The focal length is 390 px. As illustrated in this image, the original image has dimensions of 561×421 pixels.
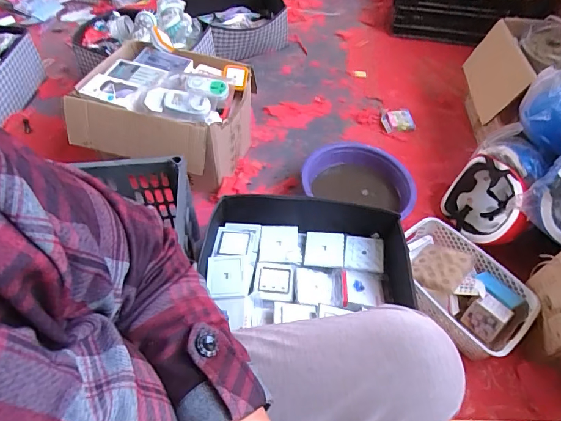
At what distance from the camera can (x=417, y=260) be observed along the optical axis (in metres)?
0.937

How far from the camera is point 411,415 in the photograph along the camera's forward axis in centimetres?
37.0

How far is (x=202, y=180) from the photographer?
1070 millimetres

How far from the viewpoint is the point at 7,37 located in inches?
53.93

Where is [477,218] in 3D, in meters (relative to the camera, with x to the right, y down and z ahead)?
(0.541, 0.020, 1.063)

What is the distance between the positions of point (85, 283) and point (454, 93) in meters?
1.531

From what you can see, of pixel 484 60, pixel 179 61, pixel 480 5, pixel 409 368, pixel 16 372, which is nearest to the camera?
pixel 16 372

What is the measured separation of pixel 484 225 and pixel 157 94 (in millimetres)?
911

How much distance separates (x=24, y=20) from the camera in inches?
75.09

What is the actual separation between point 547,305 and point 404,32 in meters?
1.335

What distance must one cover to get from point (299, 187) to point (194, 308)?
33.30 inches

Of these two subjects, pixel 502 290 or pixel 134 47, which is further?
pixel 134 47

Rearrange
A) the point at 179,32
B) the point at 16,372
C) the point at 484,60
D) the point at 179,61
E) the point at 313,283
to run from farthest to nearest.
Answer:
the point at 179,32, the point at 484,60, the point at 179,61, the point at 313,283, the point at 16,372

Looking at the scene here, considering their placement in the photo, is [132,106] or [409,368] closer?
[409,368]

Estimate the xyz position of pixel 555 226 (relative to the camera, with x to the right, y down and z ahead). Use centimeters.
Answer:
(59.2, 3.4, 83.6)

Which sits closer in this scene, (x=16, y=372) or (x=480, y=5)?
(x=16, y=372)

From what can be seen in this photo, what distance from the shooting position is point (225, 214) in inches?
35.25

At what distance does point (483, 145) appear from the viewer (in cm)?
100.6

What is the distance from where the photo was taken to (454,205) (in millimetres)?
1086

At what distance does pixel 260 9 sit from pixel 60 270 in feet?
5.732

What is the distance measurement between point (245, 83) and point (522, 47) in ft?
2.698

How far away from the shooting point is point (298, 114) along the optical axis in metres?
1.337

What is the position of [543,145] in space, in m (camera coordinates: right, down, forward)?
(0.618, -0.153, 0.898)
